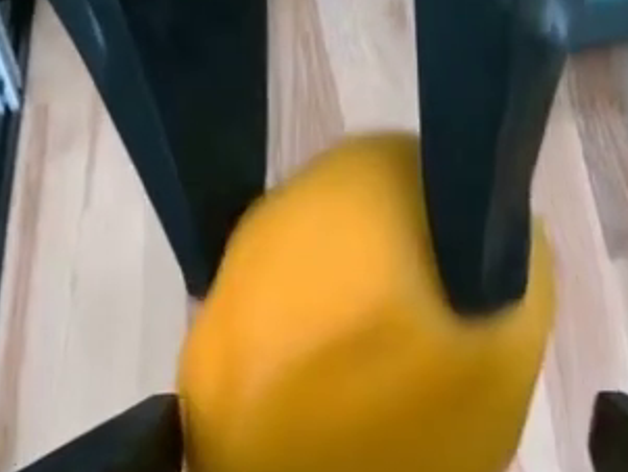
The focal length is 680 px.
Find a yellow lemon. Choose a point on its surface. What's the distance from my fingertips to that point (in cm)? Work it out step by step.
Where the fingertips would meet: pixel (389, 427), depth ≈ 10.9 cm
Yellow lemon: pixel (355, 391), depth ≈ 8.7 cm
Forward = object depth − fingertip depth = 8.7 − 10.9 = -2.2 cm
Right of the fingertips ≈ -0.6 cm
Down from the fingertips ≈ -0.8 cm
Distance = √(forward² + right² + down²) = √((-2.2)² + (-0.6)² + (-0.8)²) = 2.4 cm
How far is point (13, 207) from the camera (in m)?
0.453
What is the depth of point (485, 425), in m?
0.092
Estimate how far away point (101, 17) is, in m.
0.093
